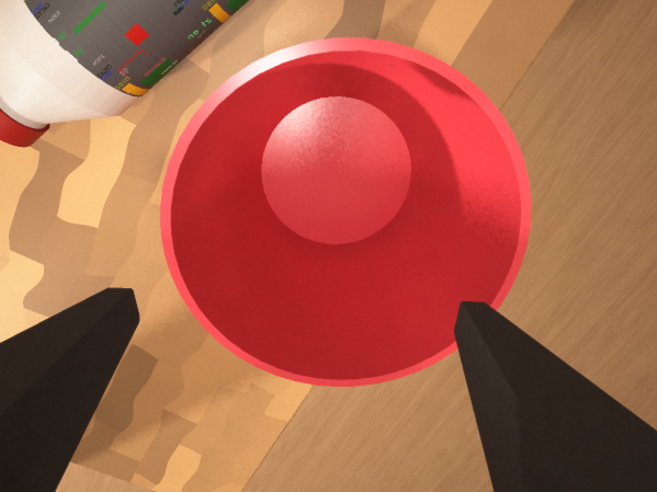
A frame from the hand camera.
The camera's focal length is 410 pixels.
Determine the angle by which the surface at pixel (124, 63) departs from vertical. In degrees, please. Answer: 44 deg
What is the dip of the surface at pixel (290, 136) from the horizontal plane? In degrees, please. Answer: 0 deg
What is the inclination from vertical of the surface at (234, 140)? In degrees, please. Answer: 10 deg
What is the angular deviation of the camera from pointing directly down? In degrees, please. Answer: 23 deg
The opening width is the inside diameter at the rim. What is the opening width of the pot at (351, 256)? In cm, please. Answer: 13.0cm
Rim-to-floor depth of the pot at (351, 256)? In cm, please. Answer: 10.8cm
